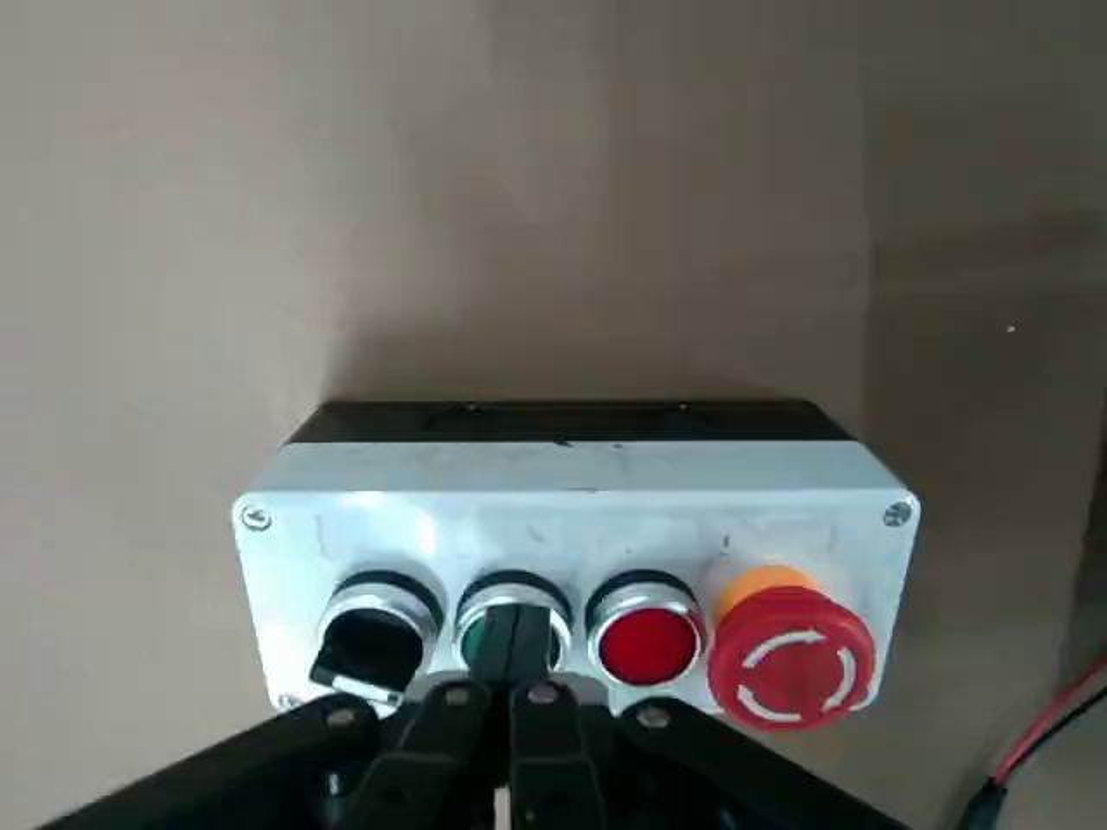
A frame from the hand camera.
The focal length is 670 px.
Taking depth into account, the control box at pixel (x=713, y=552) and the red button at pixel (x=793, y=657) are 1.2 inches apart.
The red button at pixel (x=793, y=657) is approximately 1.5 inches in width.
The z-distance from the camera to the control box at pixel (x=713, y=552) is 6.5 inches.
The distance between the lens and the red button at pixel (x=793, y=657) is 6.0 inches.
